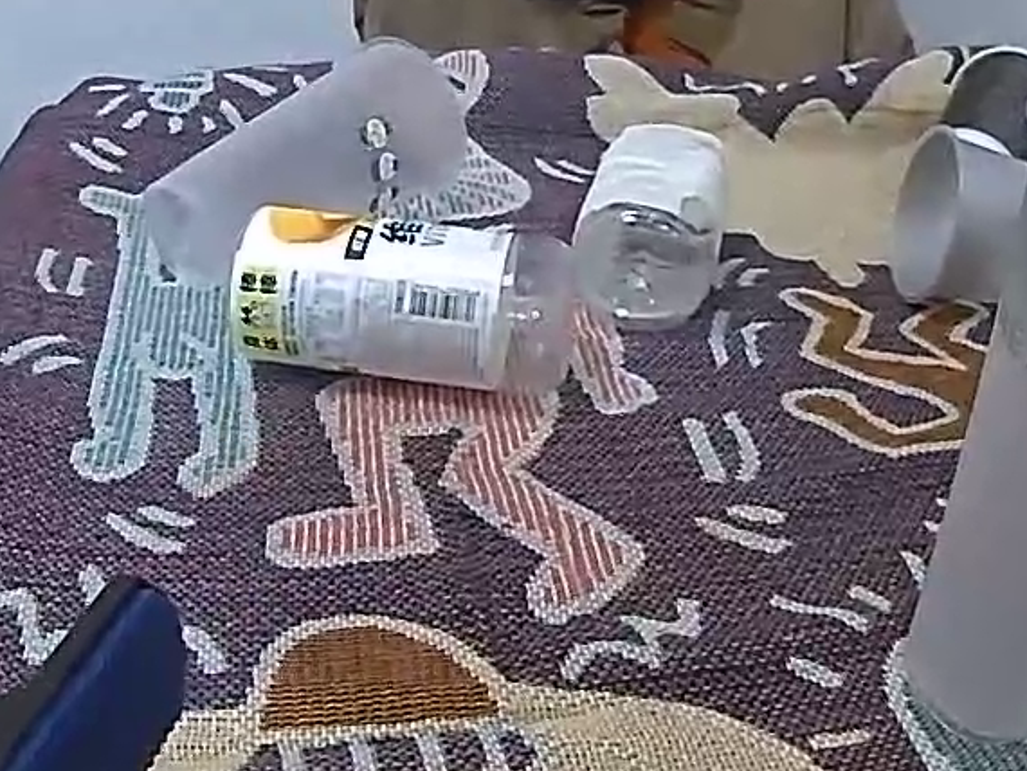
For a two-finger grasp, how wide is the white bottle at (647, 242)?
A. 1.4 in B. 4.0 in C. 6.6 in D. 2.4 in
D.
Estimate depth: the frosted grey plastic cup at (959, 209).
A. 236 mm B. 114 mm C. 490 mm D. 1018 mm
C.
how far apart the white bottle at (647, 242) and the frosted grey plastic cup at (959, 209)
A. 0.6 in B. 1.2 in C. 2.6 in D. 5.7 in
D.
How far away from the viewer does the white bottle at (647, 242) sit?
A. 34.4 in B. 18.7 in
B.
